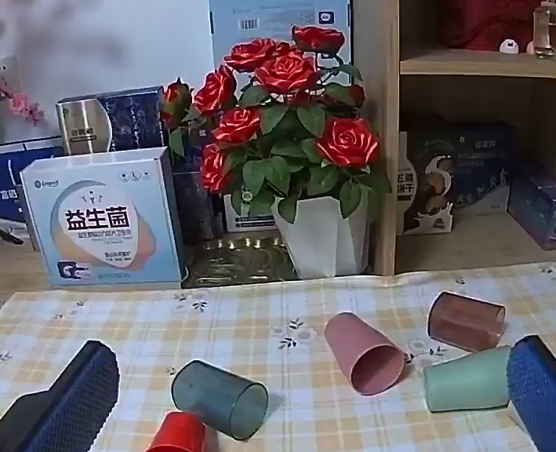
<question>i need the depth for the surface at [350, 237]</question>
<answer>76.2 cm</answer>
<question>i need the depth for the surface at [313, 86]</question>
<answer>60.3 cm</answer>
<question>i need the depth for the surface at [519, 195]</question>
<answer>97.6 cm</answer>
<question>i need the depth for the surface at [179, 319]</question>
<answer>73.3 cm</answer>
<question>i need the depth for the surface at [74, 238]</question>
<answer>84.7 cm</answer>
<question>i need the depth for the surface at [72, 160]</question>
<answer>83.2 cm</answer>
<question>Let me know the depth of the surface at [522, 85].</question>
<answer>98.1 cm</answer>
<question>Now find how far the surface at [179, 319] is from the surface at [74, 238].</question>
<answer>28.1 cm</answer>
